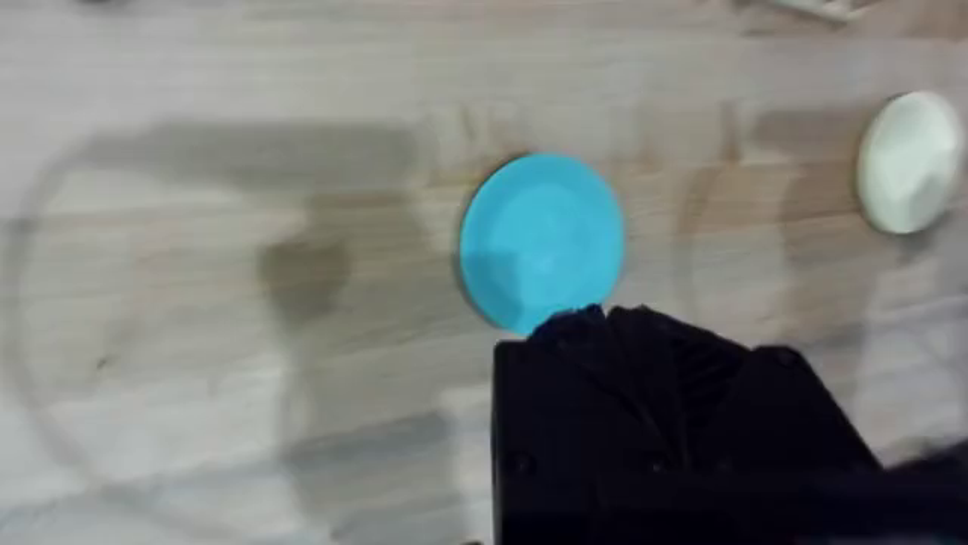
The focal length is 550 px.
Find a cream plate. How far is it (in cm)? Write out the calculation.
Pixel: (911, 161)
Endpoints: (895, 233), (923, 90)
Span in pixels = √((923 - 895)² + (233 - 90)²) = 146 px
True span ≈ 11.6 cm
Depth = focal length · true span / span in pixels = 550 · 11.6 / 146 = 43.7 cm
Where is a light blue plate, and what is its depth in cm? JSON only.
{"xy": [540, 241], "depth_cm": 35.3}
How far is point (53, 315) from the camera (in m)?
0.27
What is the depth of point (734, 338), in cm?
42.7
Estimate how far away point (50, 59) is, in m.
0.26
